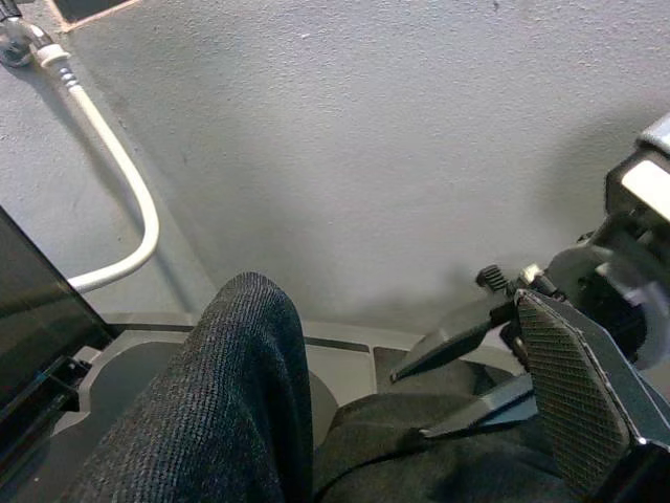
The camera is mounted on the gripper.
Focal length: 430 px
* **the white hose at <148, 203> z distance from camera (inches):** 21
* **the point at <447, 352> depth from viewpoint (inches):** 8
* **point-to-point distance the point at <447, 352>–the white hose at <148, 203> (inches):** 18
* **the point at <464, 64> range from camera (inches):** 20
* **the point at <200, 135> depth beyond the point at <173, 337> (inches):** 9
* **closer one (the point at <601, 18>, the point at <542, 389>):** point at <542, 389>
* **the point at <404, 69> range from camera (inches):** 21
